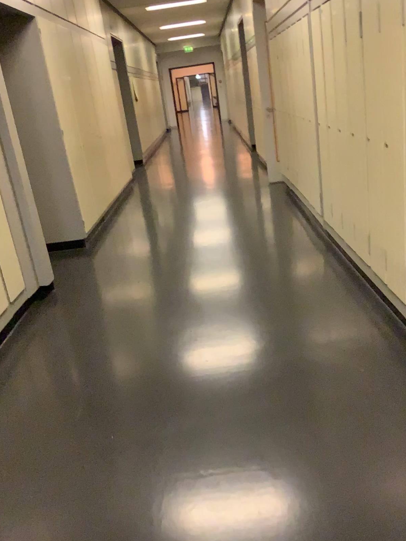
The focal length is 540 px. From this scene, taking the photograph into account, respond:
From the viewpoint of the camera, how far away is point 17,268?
3816 mm

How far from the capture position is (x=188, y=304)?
3674 millimetres

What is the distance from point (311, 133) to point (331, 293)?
169 centimetres

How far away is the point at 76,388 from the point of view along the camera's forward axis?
279cm

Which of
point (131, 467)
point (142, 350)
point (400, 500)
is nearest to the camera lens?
point (400, 500)

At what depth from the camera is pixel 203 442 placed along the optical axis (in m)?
2.23

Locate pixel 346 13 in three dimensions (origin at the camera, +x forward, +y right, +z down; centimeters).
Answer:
(310, 82, -147)

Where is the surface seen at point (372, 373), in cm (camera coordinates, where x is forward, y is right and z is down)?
(254, 80, 49)

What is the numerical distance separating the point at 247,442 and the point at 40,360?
4.85 feet

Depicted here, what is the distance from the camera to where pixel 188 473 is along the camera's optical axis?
2.06 meters

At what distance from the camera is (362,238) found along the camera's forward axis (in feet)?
11.2

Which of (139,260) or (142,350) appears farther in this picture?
(139,260)

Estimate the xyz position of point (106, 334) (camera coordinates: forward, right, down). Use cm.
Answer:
(337, -60, 40)

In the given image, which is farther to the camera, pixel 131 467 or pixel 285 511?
pixel 131 467

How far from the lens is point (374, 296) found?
339cm

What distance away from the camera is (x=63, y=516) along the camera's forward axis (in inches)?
75.7

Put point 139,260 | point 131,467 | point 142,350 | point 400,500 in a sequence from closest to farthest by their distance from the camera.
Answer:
point 400,500 < point 131,467 < point 142,350 < point 139,260

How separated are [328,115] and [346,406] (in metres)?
2.28

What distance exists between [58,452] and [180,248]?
2.87 meters

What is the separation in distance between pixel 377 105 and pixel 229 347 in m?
1.49

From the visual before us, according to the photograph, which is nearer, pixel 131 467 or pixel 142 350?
pixel 131 467

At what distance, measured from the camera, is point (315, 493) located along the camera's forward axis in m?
1.86

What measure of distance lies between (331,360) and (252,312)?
0.80 m
